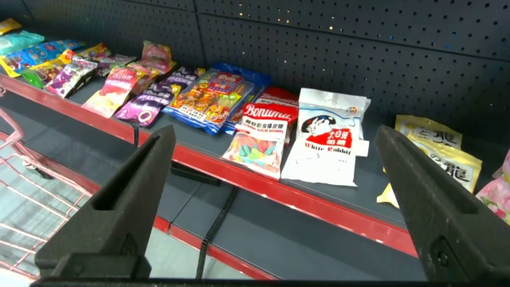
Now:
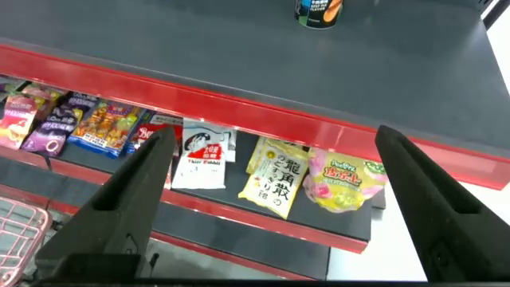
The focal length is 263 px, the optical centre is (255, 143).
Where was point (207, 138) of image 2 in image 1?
[332, 122]
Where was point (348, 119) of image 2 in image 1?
out of view
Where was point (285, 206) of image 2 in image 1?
hidden
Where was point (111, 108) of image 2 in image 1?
[213, 85]
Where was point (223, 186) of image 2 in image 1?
[353, 184]
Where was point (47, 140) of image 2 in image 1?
[140, 110]
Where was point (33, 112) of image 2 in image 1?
[132, 83]
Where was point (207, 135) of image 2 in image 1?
[332, 118]
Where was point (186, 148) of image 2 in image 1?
[305, 130]
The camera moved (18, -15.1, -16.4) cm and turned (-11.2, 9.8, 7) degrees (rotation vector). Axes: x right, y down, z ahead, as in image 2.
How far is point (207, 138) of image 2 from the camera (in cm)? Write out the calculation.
Match in image 1: (332, 122)
Lens distortion: small
Without the rotation = (332, 122) rotated by (11.2, -9.8, -7) degrees = (281, 64)
Disparity in x = 281 − 207 = 74 px
Pixels from centre = 281 − 255 = 26 px
Depth = (focal length × move right − pixels from centre × move ahead) / disparity = (263 × 18 − 26 × (-16.4)) / 74 = (4734 − (-426.4)) / 74 = 5160.4 / 74 = 69.7 cm
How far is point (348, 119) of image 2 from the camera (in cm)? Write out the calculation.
Match in image 1: out of view, so can't triangulate
Estimated depth ≈ 28.7 cm
